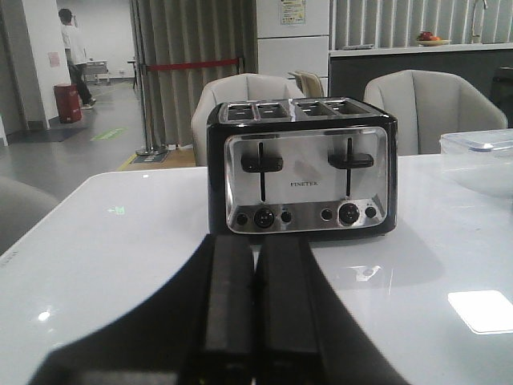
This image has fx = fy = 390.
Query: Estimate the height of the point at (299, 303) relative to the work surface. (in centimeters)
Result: 21.9
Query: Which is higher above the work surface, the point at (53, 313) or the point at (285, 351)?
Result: point at (285, 351)
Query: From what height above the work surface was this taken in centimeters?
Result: 27.1
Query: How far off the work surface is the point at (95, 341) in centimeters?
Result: 22.7
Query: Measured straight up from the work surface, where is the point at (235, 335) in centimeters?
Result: 21.9
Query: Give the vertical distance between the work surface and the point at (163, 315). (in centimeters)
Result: 22.4
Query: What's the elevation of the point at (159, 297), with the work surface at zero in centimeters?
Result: 22.2
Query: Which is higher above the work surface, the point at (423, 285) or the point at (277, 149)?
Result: point at (277, 149)
